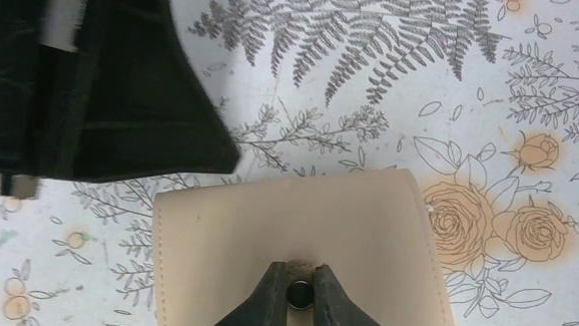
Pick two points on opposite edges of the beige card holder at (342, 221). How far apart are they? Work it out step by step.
True size ≈ 10.5 cm
Edges: (154, 270), (436, 256)
Apparent size = √((436 − 154)² + (270 − 256)²) = 282 px
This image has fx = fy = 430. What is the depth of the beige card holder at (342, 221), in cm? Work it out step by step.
Distance = focal length × true size / apparent size = 430 × 10.5 / 282 = 16.0 cm
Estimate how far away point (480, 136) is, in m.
0.21
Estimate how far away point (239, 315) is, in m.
0.10
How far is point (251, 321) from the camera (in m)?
0.09
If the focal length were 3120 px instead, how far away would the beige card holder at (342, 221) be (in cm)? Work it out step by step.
Distance = focal length × true size / apparent size = 3120 × 10.5 / 282 = 116.2 cm
